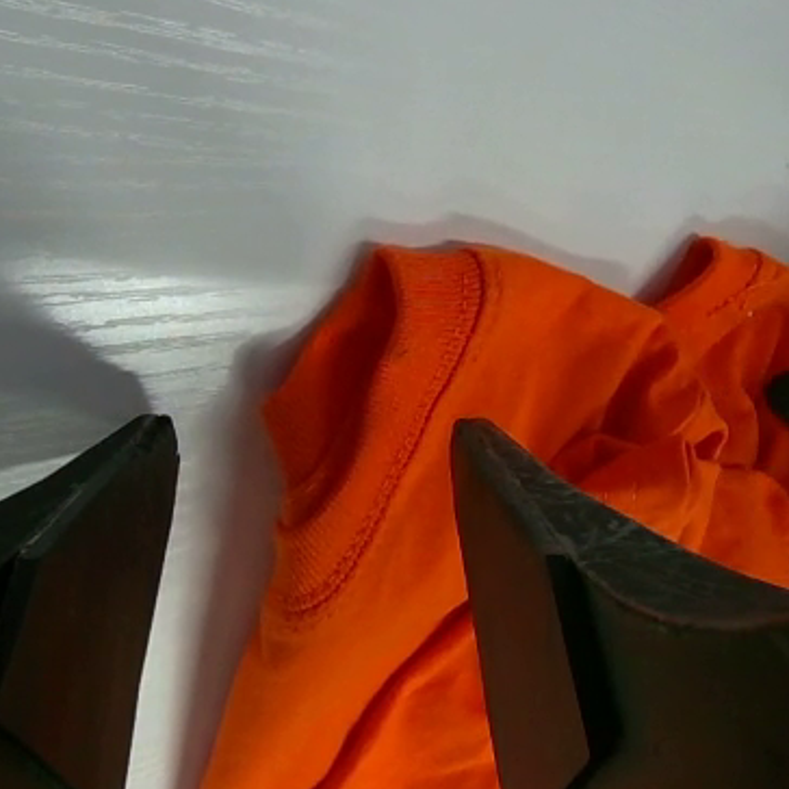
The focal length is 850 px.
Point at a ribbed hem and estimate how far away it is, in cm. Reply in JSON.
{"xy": [345, 458], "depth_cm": 16.2}
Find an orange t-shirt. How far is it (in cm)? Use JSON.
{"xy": [354, 744], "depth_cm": 24.0}
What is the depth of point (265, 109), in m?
0.131
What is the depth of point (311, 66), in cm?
13.2
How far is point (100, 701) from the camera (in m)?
0.104
